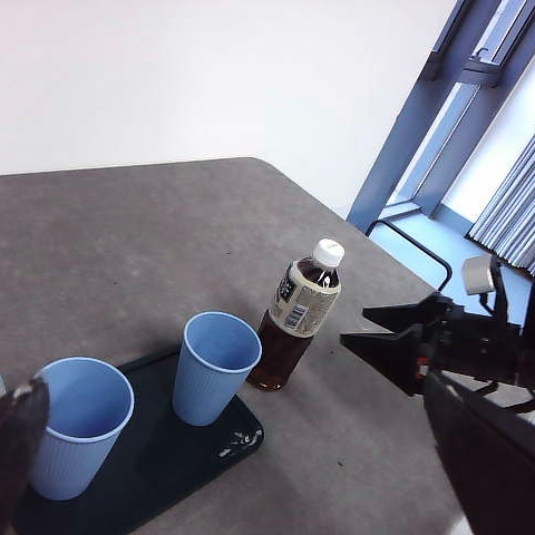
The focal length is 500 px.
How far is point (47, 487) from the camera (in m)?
0.434
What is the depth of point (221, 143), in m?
1.142
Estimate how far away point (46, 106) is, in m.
0.799
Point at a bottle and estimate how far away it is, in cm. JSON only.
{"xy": [310, 287], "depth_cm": 55.1}
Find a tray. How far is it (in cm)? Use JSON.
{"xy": [164, 457], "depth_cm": 51.9}
